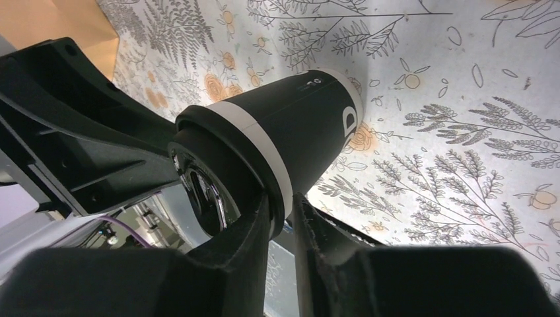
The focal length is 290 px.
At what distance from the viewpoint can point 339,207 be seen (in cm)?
29.8

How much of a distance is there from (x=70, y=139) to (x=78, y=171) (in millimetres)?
22

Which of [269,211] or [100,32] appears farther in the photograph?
[100,32]

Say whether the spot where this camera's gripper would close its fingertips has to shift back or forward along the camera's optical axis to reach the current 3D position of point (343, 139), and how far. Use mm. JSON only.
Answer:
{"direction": "forward", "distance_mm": 44}

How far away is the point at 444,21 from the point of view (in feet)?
0.486

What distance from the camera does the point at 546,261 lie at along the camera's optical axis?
18.0cm

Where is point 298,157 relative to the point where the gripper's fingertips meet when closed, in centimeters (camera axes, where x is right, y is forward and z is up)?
(0.9, 0.6, 2.1)

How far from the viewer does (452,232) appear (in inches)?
8.57

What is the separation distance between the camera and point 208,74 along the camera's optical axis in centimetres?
33.1

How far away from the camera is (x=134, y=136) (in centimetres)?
21.0

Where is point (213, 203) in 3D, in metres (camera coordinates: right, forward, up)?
(-0.040, 0.165, -0.024)

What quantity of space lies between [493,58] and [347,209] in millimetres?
183

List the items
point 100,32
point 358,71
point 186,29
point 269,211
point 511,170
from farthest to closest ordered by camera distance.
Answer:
point 100,32 → point 186,29 → point 358,71 → point 511,170 → point 269,211

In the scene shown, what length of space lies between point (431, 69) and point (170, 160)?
0.558 feet

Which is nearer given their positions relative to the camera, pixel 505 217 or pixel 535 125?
pixel 535 125

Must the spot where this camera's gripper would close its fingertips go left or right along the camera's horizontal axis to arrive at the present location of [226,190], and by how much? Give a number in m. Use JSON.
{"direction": "left", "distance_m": 0.026}

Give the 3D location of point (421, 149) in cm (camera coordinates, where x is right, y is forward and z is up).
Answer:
(9.6, 19.7, 0.8)

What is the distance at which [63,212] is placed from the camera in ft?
0.603

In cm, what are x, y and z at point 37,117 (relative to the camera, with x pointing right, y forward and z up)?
(-13.3, 15.2, 2.4)

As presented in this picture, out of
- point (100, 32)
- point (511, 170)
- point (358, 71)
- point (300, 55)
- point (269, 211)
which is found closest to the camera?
point (269, 211)

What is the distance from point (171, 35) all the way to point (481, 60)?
0.323m

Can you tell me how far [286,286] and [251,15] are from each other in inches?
18.55

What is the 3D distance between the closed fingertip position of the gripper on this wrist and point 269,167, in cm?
1.9

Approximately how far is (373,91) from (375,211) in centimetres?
11.7

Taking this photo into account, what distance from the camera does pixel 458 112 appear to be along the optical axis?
0.550 feet

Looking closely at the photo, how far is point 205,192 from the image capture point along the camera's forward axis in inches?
6.54
